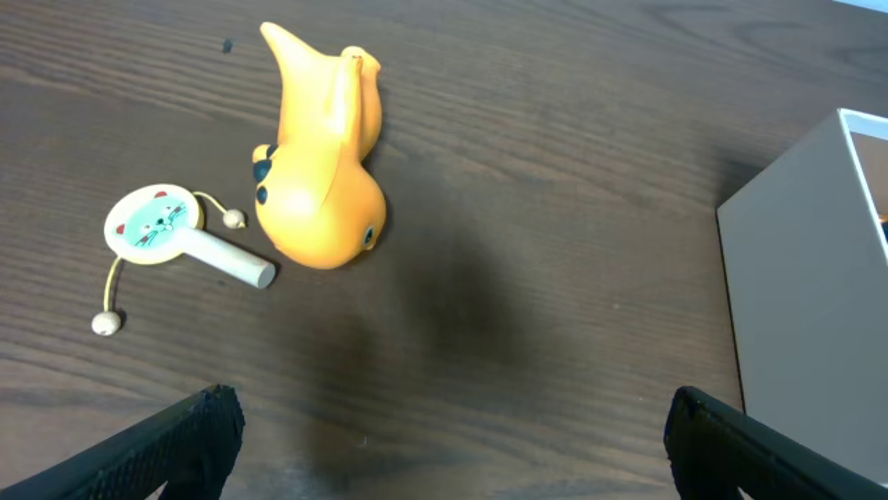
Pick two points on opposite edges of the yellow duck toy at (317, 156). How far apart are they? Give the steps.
Real size ≈ 12.3 cm
Opposite edges: (315, 50), (321, 268)
Size in pixels = √((321 - 315)² + (268 - 50)²) = 218 px
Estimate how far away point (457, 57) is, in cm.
36.8
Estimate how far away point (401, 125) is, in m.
0.325
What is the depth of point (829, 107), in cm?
40.7
